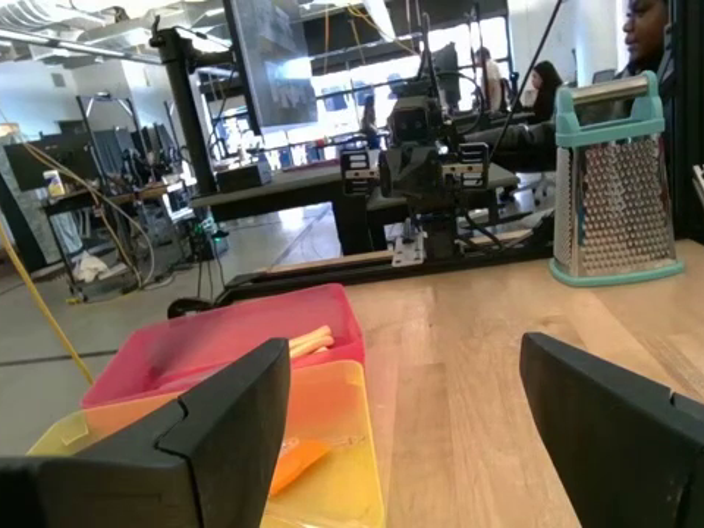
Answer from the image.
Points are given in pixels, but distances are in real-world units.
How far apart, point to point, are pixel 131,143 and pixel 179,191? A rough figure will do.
Roughly 0.66 m in a straight line.
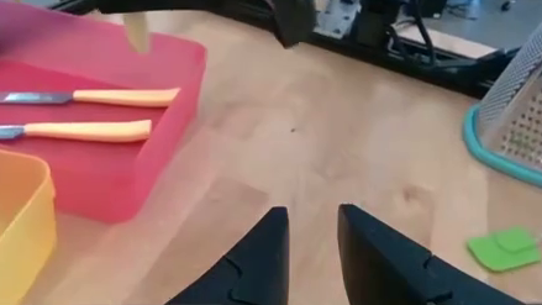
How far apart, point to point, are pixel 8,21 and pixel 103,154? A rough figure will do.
Roughly 0.20 m in a straight line.
